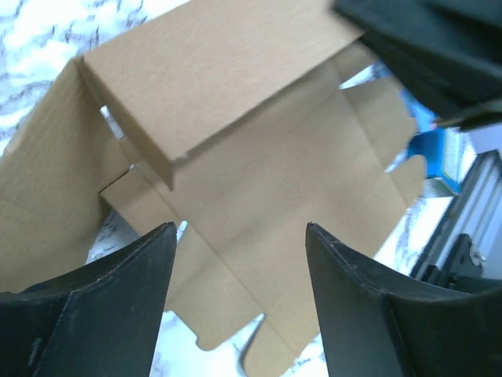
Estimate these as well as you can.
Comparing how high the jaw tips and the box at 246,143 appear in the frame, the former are lower.
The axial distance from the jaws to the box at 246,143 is 0.089 m.
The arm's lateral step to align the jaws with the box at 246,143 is 0.002 m to the right.
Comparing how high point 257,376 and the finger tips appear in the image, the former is lower.
